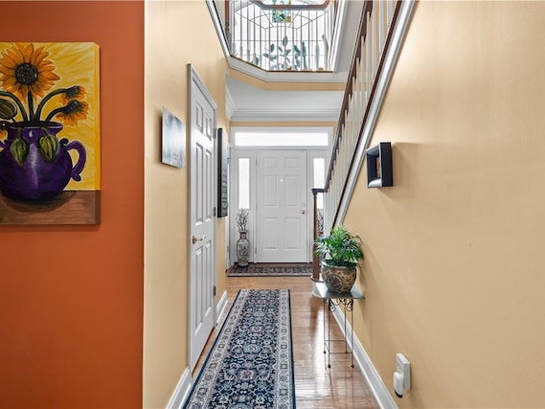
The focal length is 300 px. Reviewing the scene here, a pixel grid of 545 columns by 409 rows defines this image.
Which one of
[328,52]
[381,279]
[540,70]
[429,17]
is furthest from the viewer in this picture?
[328,52]

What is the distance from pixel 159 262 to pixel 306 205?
12.6ft

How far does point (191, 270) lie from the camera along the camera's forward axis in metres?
1.93

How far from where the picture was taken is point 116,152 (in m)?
1.26

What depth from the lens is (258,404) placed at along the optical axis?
66.1 inches

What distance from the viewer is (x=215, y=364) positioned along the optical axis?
2077mm

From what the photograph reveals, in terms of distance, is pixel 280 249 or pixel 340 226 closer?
pixel 340 226

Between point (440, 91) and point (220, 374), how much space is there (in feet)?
6.55

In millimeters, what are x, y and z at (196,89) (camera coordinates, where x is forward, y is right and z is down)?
(2090, -522, -794)

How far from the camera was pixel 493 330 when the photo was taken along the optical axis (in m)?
0.82

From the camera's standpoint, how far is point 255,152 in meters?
5.05

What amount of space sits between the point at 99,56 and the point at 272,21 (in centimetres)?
368

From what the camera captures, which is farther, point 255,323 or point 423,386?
point 255,323

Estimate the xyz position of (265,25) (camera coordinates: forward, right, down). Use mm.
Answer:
(4285, -94, -2549)

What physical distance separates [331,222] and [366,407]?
60.9 inches

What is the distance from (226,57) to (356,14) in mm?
1473

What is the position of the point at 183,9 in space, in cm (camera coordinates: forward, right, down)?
(180, -53, -116)

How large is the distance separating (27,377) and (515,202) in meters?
1.84

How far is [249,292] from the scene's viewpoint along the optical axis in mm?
3563

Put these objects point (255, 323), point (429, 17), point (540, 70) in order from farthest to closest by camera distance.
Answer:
point (255, 323) > point (429, 17) > point (540, 70)

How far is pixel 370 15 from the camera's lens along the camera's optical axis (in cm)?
187

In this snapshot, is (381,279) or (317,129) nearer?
(381,279)

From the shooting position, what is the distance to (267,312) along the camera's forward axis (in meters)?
2.95
